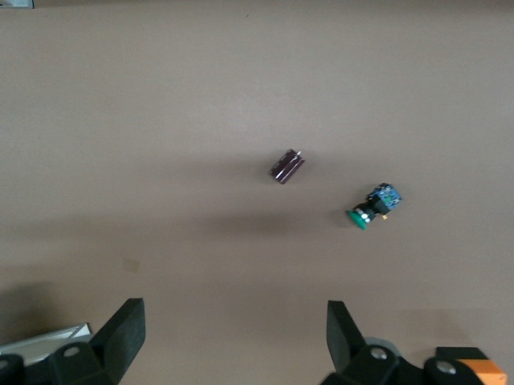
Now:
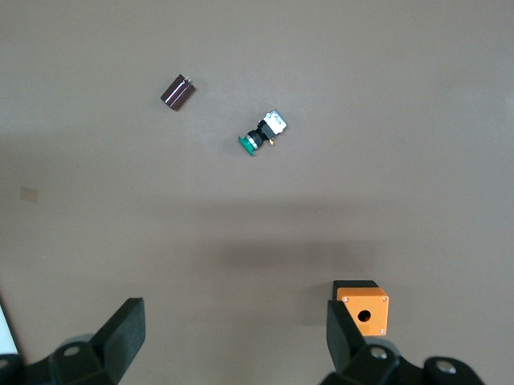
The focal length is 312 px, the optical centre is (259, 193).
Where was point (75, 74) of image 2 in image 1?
[180, 147]
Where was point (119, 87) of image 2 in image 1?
[224, 160]
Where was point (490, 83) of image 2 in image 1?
out of view
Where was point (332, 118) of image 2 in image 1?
[445, 189]
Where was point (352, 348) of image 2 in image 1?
on the gripper
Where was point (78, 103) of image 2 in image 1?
[182, 176]
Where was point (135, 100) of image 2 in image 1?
[240, 173]
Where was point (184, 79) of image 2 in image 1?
[295, 155]
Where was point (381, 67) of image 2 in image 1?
[501, 136]
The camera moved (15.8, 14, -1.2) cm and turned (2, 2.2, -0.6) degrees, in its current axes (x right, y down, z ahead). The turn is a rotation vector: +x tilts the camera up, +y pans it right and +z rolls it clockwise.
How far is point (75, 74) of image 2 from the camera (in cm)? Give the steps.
Same point in image 1: (180, 147)
Lens distortion: small
Corrected for the turn = (180, 147) rotated by (-2, -2.2, 0.6) degrees = (168, 157)
Parallax in x = 168 − 75 = 93 px
Pixels from centre = 168 − 259 = -91 px
Depth = (focal length × move right − pixels from centre × move ahead) / parallax = (312 × 15.8 − (-91) × (-1.2)) / 93 = (4929.6 − 109.2) / 93 = 4820.4 / 93 = 51.8 cm
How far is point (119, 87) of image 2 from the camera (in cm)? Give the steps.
Same point in image 1: (224, 160)
Lens distortion: small
Corrected for the turn = (224, 160) rotated by (-2, -2.2, 0.6) degrees = (212, 170)
Parallax in x = 212 − 119 = 93 px
Pixels from centre = 212 − 259 = -47 px
Depth = (focal length × move right − pixels from centre × move ahead) / parallax = (312 × 15.8 − (-47) × (-1.2)) / 93 = (4929.6 − 56.4) / 93 = 4873.2 / 93 = 52.4 cm
